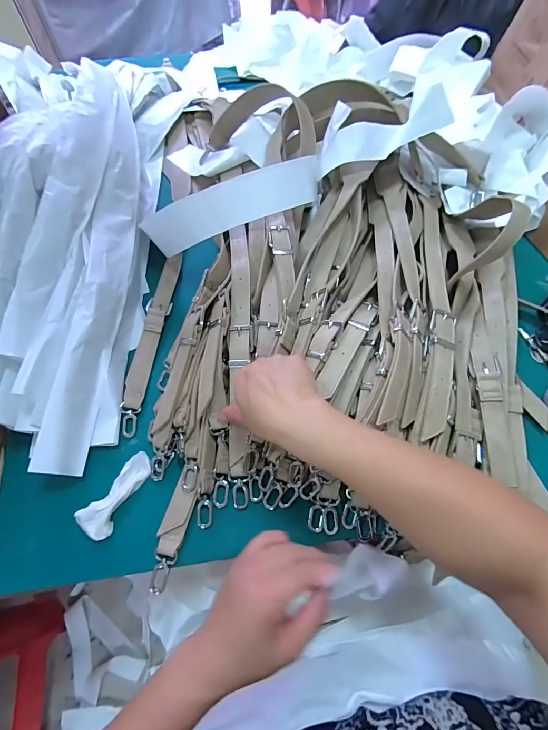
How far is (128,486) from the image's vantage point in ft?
1.338

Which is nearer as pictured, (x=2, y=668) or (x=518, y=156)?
(x=518, y=156)

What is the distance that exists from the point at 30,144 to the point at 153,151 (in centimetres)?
30.0

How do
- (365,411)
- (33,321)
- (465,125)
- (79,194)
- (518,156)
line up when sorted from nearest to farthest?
(365,411) < (33,321) < (79,194) < (518,156) < (465,125)

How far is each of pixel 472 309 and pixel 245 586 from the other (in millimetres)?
428

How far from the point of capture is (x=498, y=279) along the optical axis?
50.1cm

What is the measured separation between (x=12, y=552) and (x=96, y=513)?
0.336 feet

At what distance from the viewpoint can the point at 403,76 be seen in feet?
2.530

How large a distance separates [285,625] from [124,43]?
2.867 metres

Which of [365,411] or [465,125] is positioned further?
[465,125]

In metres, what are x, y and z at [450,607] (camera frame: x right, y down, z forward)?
(0.210, 0.289, 0.418)

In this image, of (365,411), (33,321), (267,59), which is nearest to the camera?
(365,411)

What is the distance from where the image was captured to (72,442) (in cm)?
41.1

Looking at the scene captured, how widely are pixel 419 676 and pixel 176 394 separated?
381mm

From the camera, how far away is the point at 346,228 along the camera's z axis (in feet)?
1.726

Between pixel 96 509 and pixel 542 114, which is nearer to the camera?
pixel 96 509

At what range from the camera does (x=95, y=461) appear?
0.425m

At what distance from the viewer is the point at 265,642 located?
255 mm

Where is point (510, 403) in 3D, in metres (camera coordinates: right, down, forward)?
(0.287, 0.047, 0.425)

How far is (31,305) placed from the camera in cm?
42.5

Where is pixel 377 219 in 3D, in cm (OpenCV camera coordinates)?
(16.3, -22.9, 55.2)

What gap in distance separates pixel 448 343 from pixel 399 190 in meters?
0.295

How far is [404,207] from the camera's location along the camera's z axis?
54.2 cm
